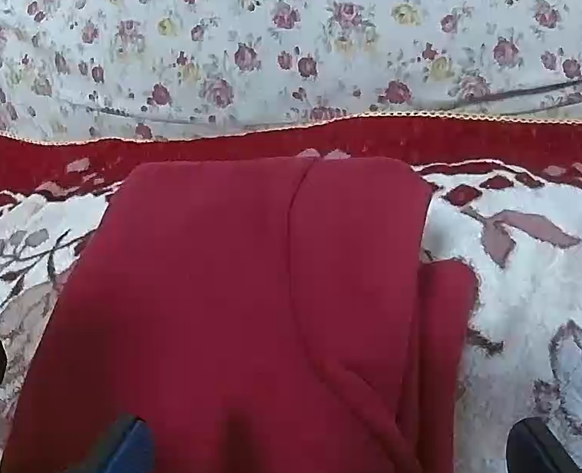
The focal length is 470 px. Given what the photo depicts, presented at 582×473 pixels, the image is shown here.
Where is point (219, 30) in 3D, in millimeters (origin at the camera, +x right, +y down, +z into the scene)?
(-80, -223, 473)

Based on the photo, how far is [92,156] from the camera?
513mm

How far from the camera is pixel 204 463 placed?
0.14 meters

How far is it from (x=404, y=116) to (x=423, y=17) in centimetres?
10.3

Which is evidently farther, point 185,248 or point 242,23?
point 242,23

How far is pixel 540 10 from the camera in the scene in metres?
0.38

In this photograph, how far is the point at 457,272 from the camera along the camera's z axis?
0.738 feet

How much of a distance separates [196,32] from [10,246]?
292 millimetres

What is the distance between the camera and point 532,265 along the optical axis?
256mm

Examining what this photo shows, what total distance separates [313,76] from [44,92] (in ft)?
1.21

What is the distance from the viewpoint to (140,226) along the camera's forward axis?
0.24 m

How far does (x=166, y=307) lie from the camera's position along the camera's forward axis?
19.5 centimetres

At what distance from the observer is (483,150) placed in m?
0.39

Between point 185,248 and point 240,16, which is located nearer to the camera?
point 185,248

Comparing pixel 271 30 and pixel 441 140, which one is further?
pixel 271 30

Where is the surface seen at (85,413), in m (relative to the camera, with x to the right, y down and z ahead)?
(-0.086, 0.070, 0.172)

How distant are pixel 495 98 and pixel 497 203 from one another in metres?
0.17

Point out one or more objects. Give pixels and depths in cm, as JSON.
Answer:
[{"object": "dark red garment", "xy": [229, 342], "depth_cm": 17.3}]
